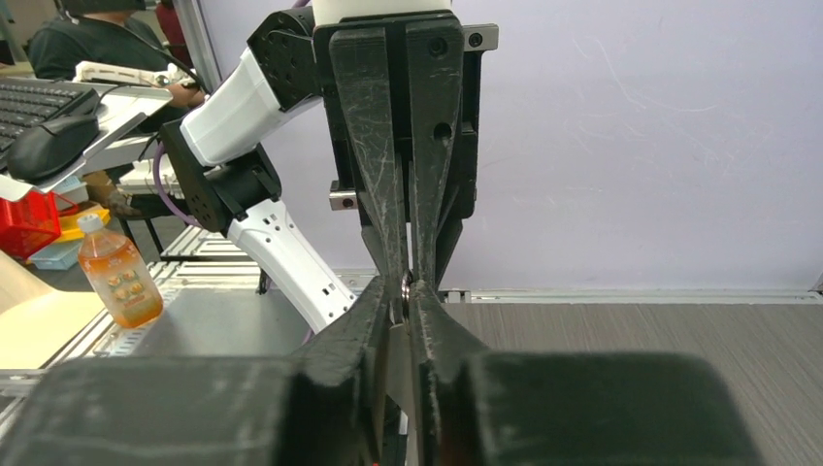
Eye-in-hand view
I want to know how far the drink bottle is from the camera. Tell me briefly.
The depth is 66.3 cm.

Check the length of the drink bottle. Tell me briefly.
It's 20.0 cm long.

